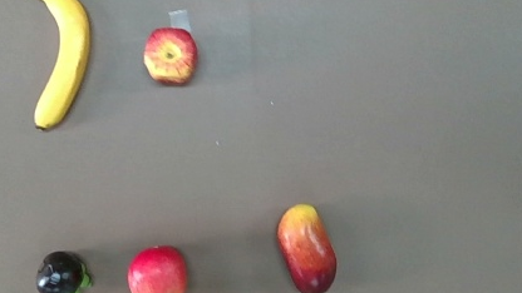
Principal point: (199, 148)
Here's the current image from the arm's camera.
Q: From the gripper camera's point of view, where exactly is the red apple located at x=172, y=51? Please answer with x, y, z in metres using the axes x forward, y right, z down.
A: (0.591, -0.033, -0.117)
Q: camera frame is x forward, y right, z down. where is the banana, in metres?
A: (0.620, -0.168, -0.174)
